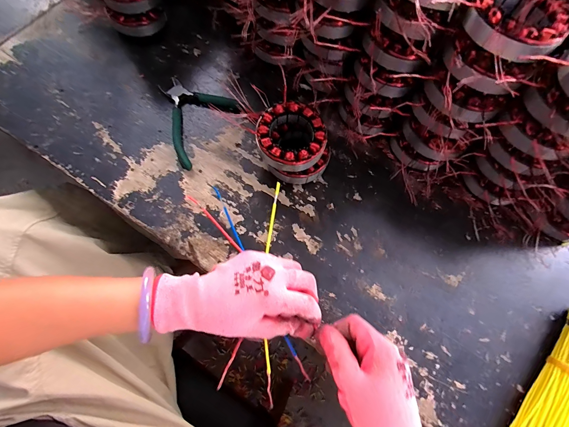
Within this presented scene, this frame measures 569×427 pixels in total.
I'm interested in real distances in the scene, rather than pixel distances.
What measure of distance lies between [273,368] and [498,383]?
2.036ft

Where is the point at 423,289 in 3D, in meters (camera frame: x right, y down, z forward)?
(0.175, 0.096, 0.350)

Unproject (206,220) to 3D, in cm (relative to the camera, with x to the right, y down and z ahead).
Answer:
(-10.1, 0.9, 36.1)

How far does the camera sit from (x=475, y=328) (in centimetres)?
33.6

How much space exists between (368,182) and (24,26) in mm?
587

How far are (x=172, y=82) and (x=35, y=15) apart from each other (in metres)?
0.258

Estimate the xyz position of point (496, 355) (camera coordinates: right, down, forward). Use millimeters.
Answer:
(250, 168, 327)

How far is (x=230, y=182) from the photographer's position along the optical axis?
0.379 m

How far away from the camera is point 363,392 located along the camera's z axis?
0.226 metres

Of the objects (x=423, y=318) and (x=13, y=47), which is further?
(x=13, y=47)

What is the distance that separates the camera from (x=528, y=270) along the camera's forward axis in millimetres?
366

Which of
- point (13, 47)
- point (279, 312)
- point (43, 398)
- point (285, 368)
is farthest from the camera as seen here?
point (285, 368)

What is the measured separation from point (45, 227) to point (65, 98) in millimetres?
187

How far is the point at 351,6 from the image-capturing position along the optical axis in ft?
1.066

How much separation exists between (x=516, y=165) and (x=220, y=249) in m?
0.360

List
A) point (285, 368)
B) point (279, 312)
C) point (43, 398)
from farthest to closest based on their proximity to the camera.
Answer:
point (285, 368), point (43, 398), point (279, 312)

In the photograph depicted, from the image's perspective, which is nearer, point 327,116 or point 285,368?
point 327,116

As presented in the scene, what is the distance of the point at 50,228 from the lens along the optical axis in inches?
15.15

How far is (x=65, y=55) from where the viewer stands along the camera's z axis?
0.433 metres

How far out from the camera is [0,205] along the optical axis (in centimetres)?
37.9

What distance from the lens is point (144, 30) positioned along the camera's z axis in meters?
0.435

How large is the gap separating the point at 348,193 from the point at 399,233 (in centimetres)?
8.8

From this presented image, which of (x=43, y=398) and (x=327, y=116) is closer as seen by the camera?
(x=43, y=398)
